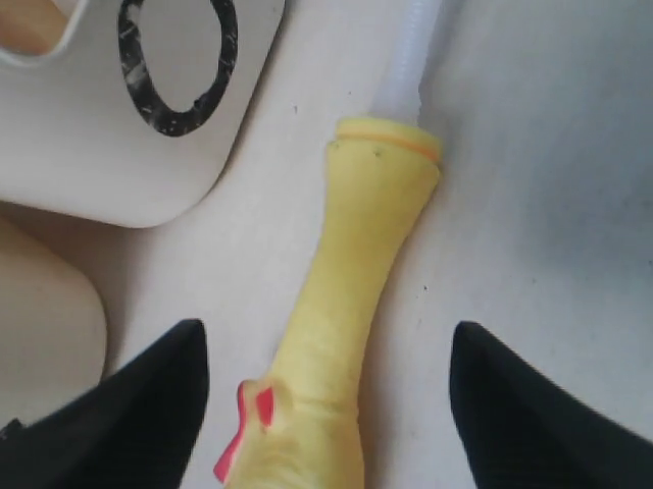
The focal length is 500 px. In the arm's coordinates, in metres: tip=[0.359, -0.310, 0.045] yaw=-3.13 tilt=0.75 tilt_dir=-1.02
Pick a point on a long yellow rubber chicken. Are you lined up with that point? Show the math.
Long yellow rubber chicken: pixel (298, 438)
Going straight down, the gripper lands at: (408, 356)
Gap right in the picture ≈ -0.025 m
Gap up in the picture ≈ -0.024 m
Picture right, in the arm's axes = (cos(yaw), sin(yaw)) = (cos(-3.13), sin(-3.13)) = (-1.000, -0.012)
Picture up, in the arm's axes = (-sin(yaw), cos(yaw)) = (0.012, -1.000)
Move = gap right · picture right + gap up · picture up = -0.025 · (-1.000, -0.012) + (-0.024) · (0.012, -1.000) = (0.025, 0.024) m
Target = tip + move = (0.359, -0.310) + (0.025, 0.024) = (0.384, -0.286) m
Distance to move = √(0.025² + 0.024²) = 0.035 m
Lined up (within 0.02 m)? 0.035 ≥ 0.02, so no
